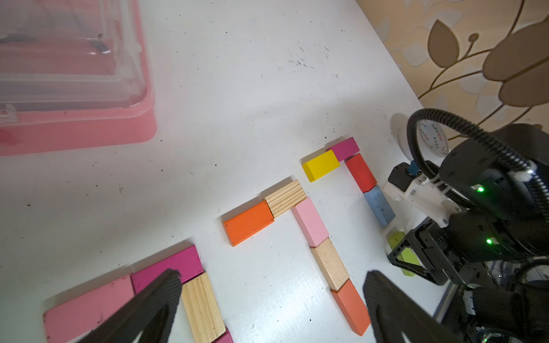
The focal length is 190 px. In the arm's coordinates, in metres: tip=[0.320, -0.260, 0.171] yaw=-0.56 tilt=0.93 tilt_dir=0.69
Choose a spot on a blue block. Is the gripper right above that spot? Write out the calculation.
Blue block: at (374, 197)
Going straight down, the gripper lands at: (224, 266)
Offset right in the picture ≈ 0.244 m
Offset up in the picture ≈ 0.098 m
Picture right, in the arm's axes = (cos(yaw), sin(yaw)) = (cos(-0.56), sin(-0.56)) = (0.847, -0.531)
Picture up, in the arm's axes = (-sin(yaw), cos(yaw)) = (0.531, 0.847)
Move = offset right × picture right + offset up × picture up = 0.244 × (0.847, -0.531) + 0.098 × (0.531, 0.847) = (0.259, -0.047) m
Target = tip + move = (0.320, -0.260) + (0.259, -0.047) = (0.579, -0.307) m
Length of the move = √(0.259² + (-0.047)²) = 0.263 m
Lined up (within 0.02 m)? 0.263 ≥ 0.02, so no
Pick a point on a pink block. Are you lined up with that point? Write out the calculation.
Pink block: at (306, 213)
Going straight down, the gripper lands at: (224, 266)
Offset right in the picture ≈ 0.105 m
Offset up in the picture ≈ 0.062 m
Picture right, in the arm's axes = (cos(yaw), sin(yaw)) = (cos(-0.56), sin(-0.56)) = (0.847, -0.531)
Picture up, in the arm's axes = (-sin(yaw), cos(yaw)) = (0.531, 0.847)
Move = offset right × picture right + offset up × picture up = 0.105 × (0.847, -0.531) + 0.062 × (0.531, 0.847) = (0.122, -0.003) m
Target = tip + move = (0.320, -0.260) + (0.122, -0.003) = (0.442, -0.263) m
Length of the move = √(0.122² + (-0.003)²) = 0.122 m
Lined up (within 0.02 m)? 0.122 ≥ 0.02, so no
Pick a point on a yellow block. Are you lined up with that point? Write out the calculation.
Yellow block: at (323, 163)
Going straight down, the gripper lands at: (224, 266)
Offset right in the picture ≈ 0.141 m
Offset up in the picture ≈ 0.139 m
Picture right, in the arm's axes = (cos(yaw), sin(yaw)) = (cos(-0.56), sin(-0.56)) = (0.847, -0.531)
Picture up, in the arm's axes = (-sin(yaw), cos(yaw)) = (0.531, 0.847)
Move = offset right × picture right + offset up × picture up = 0.141 × (0.847, -0.531) + 0.139 × (0.531, 0.847) = (0.193, 0.043) m
Target = tip + move = (0.320, -0.260) + (0.193, 0.043) = (0.513, -0.217) m
Length of the move = √(0.193² + 0.043²) = 0.198 m
Lined up (within 0.02 m)? 0.198 ≥ 0.02, so no
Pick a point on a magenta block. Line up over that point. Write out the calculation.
Magenta block: at (346, 148)
Going straight down, the gripper lands at: (224, 266)
Offset right in the picture ≈ 0.192 m
Offset up in the picture ≈ 0.174 m
Picture right, in the arm's axes = (cos(yaw), sin(yaw)) = (cos(-0.56), sin(-0.56)) = (0.847, -0.531)
Picture up, in the arm's axes = (-sin(yaw), cos(yaw)) = (0.531, 0.847)
Move = offset right × picture right + offset up × picture up = 0.192 × (0.847, -0.531) + 0.174 × (0.531, 0.847) = (0.255, 0.045) m
Target = tip + move = (0.320, -0.260) + (0.255, 0.045) = (0.575, -0.215) m
Length of the move = √(0.255² + 0.045²) = 0.259 m
Lined up before moving (within 0.02 m)? 0.259 ≥ 0.02, so no
